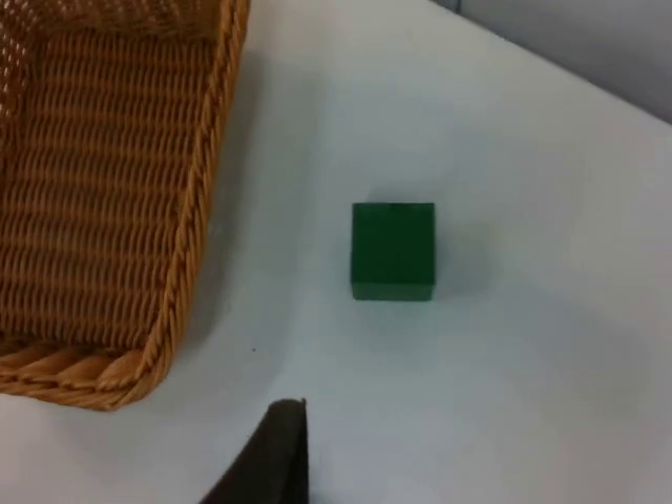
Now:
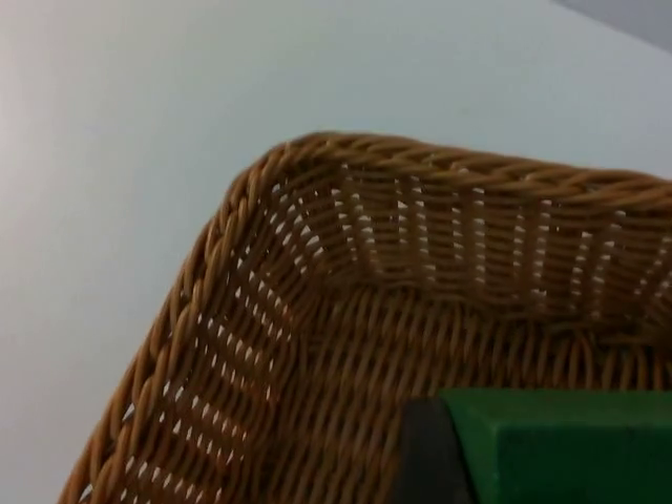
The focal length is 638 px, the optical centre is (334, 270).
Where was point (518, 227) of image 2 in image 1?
out of view
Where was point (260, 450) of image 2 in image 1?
[16, 120]
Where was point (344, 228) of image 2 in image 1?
out of view
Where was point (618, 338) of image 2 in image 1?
[192, 37]
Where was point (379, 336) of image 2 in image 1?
[74, 55]
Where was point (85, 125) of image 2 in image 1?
out of view
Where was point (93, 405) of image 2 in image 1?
out of view
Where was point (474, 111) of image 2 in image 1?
out of view
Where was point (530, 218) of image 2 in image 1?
out of view
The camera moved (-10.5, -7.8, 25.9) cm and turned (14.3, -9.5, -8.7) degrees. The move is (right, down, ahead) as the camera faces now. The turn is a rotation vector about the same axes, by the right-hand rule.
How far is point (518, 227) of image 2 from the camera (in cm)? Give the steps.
Match in image 1: out of view, so can't triangulate
Depth ≈ 22.3 cm
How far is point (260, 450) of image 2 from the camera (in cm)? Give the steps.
Match in image 1: (16, 120)
Lens distortion: small
With the camera's turn undone = (16, 120) rotated by (-14.3, 9.5, 8.7) degrees = (159, 252)
Shift in y = 252 - 450 = -198 px
Pixels from centre = 252 - 270 = -18 px
Depth = (focal length × move down - pixels from centre × move ahead) / shift = (638 × (-7.8) - (-18) × 25.9) / (-198) = (-4976.4 - (-466.2)) / (-198) = -4510.2 / (-198) = 22.8 cm
